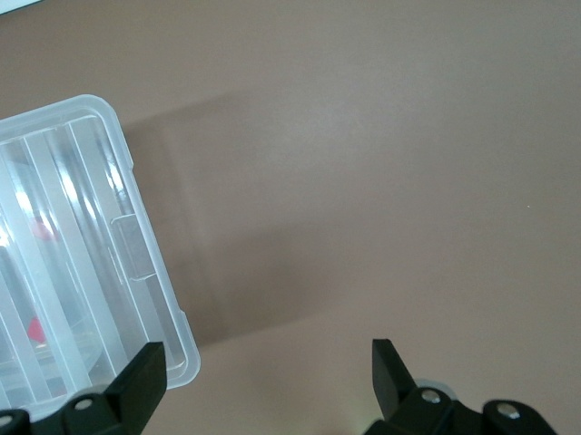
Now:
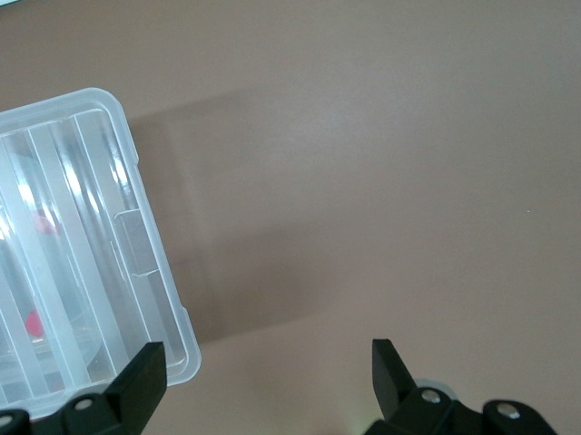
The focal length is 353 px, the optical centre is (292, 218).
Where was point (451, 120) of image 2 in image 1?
[448, 117]
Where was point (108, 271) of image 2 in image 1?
[107, 276]
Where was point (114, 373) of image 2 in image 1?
[115, 375]
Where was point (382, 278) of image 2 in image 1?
[382, 278]
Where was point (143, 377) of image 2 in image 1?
on the gripper
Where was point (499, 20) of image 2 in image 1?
[494, 15]
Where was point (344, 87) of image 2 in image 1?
[339, 87]
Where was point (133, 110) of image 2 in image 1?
[129, 115]
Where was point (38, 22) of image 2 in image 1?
[32, 29]
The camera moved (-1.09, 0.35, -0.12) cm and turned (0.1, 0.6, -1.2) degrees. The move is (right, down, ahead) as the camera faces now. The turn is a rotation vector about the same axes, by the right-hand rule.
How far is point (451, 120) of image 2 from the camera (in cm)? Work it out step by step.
Same point in image 1: (448, 117)
Lens distortion: small
Corrected for the turn = (448, 117) rotated by (-0.1, -0.6, 1.2) degrees = (446, 121)
Shift in x = 446 - 451 = -5 px, too small to triangulate
Depth ≈ 59.8 cm
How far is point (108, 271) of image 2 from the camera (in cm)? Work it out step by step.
Same point in image 1: (107, 276)
Lens distortion: small
Corrected for the turn = (107, 276) rotated by (-0.1, -0.6, 1.2) degrees = (101, 273)
Shift in x = 101 - 108 = -7 px, too small to triangulate
Depth ≈ 56.4 cm
